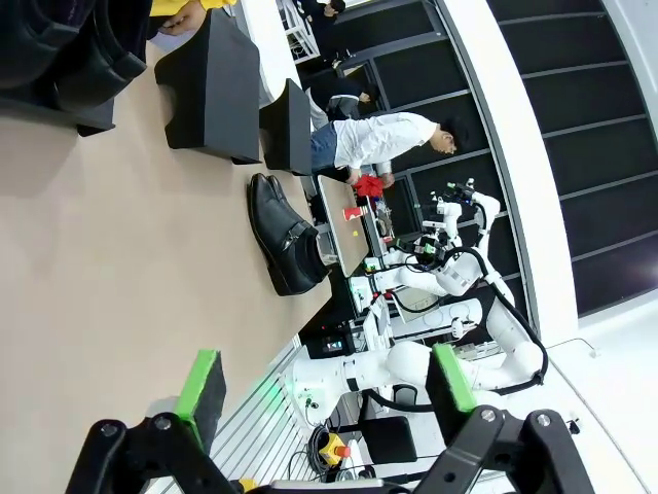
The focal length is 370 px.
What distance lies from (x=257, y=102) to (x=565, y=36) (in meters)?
4.79

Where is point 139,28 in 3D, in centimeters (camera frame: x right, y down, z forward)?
(-15.6, -18.6, 24.1)

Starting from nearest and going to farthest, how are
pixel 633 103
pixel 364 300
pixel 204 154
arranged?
pixel 204 154
pixel 364 300
pixel 633 103

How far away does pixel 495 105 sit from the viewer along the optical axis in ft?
12.71

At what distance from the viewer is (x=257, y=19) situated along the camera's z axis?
3.978 ft

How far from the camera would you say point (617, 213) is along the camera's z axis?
366.7 cm

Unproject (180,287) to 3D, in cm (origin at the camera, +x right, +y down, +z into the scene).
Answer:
(-20.0, 4.7, 47.7)

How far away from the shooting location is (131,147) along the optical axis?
434 mm

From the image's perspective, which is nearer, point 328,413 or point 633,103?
point 328,413

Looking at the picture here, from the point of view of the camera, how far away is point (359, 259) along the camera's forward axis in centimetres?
255.1

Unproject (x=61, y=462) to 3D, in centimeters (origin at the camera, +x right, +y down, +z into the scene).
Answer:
(-22.9, 18.0, 22.4)

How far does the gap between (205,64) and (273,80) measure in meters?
0.83

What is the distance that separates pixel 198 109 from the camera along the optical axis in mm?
509

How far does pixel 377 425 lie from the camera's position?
2.17 m

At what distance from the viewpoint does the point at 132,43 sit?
24.0 cm

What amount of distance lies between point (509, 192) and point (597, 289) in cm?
175.7

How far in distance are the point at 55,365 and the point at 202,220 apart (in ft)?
1.16

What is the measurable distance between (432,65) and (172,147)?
4554 mm

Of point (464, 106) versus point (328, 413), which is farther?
point (464, 106)

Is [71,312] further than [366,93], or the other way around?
[366,93]

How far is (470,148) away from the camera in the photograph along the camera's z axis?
13.974 feet

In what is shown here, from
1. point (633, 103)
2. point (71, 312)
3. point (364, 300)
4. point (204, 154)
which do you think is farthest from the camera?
point (633, 103)

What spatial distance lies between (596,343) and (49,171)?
479.2 centimetres
